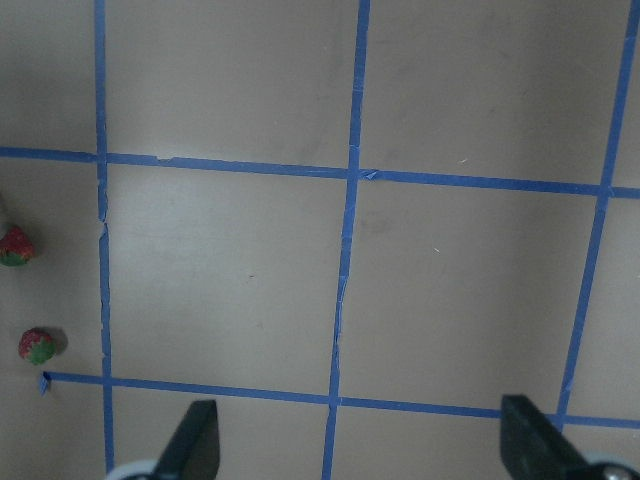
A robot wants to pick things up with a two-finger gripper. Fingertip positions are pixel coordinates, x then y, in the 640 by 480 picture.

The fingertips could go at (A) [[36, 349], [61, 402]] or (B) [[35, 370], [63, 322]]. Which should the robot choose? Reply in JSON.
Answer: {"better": "B", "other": "finger_hits_object"}

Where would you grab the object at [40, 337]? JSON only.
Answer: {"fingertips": [[30, 314], [54, 369]]}

